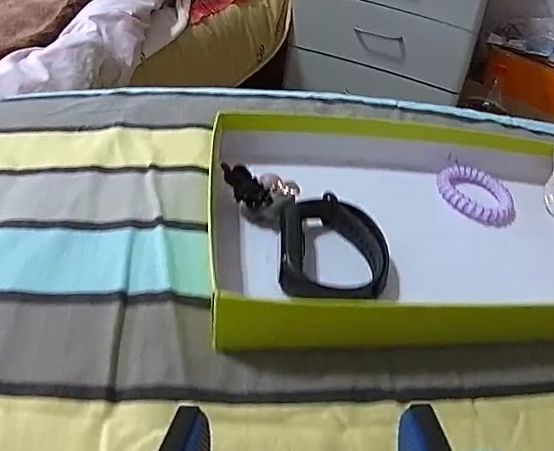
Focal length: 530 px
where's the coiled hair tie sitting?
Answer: in the shallow box
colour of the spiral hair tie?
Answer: light purple
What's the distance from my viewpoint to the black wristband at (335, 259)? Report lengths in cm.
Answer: 26.7
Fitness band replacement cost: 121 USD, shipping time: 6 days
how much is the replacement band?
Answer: 121 USD
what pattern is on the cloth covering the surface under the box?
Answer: stripes
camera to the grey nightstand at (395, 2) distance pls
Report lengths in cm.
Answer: 96.8
